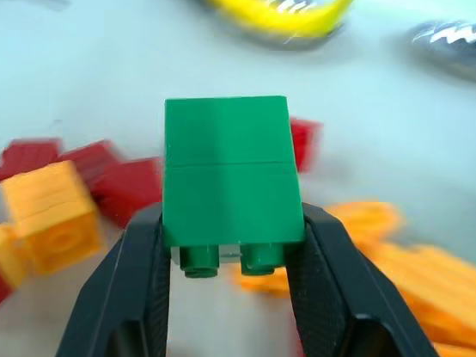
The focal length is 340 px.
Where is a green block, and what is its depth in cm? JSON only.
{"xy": [229, 172], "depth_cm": 8.5}
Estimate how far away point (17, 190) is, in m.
0.155
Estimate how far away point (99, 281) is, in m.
0.065
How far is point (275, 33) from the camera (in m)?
0.341
